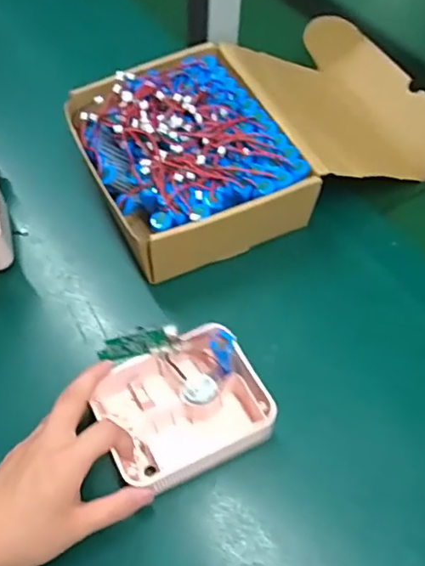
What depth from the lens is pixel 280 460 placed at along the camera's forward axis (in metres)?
0.46

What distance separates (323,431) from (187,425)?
0.12m

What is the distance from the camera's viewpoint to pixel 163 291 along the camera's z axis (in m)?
0.53

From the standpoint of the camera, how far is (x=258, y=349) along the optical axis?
513mm

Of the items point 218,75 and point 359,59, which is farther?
point 359,59

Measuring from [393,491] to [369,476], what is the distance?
22mm

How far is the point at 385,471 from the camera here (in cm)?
44.9

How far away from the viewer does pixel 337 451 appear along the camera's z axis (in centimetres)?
46.1

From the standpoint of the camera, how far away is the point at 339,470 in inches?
17.81

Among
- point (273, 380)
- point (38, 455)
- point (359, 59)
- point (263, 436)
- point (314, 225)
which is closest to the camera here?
point (38, 455)

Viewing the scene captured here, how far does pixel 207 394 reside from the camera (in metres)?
0.43

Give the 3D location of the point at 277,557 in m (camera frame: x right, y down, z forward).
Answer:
(0.049, 0.207, 0.392)

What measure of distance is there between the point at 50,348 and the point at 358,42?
0.50 m

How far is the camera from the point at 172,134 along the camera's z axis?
53.4 centimetres

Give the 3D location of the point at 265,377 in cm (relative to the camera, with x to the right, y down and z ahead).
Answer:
(4.8, 8.8, 49.8)

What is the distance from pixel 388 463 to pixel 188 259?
25.0 centimetres

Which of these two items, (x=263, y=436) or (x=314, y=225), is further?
(x=314, y=225)

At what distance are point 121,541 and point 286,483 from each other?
0.469ft

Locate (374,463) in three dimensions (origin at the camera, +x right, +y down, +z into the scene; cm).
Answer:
(13.6, 15.3, 45.4)

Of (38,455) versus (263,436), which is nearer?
(38,455)

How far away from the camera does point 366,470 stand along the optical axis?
1.480 feet

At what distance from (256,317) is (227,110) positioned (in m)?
0.20

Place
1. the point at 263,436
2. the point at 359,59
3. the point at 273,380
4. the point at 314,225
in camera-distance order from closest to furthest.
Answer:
the point at 263,436 < the point at 273,380 < the point at 314,225 < the point at 359,59
